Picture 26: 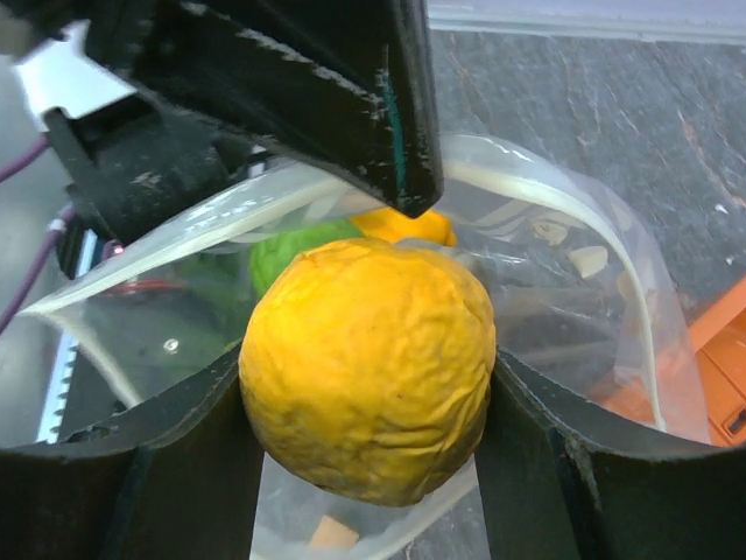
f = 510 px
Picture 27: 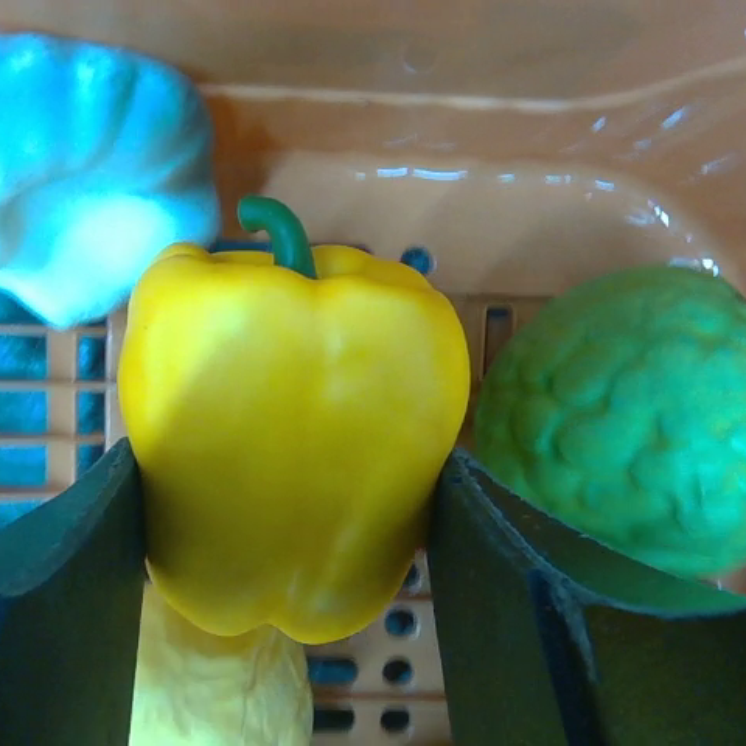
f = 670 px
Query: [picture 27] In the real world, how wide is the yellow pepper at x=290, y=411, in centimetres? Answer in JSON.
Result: {"result_cm": 6}
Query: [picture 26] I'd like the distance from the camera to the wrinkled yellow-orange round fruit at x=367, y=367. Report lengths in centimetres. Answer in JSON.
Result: {"result_cm": 9}
